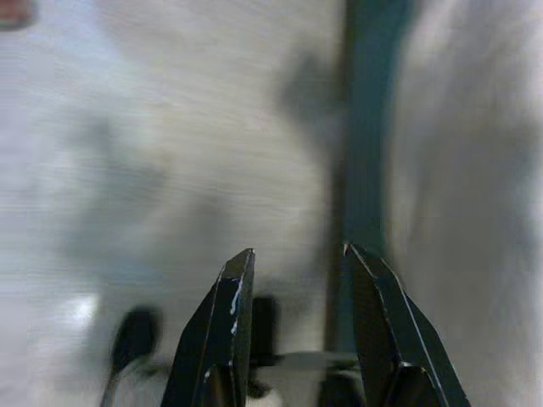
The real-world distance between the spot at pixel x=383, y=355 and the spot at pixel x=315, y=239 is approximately 721 mm.
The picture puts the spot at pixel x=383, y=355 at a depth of 75 mm.
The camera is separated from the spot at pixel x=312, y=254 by 786 mm.
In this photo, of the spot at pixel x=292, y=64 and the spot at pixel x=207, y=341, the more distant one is the spot at pixel x=292, y=64.
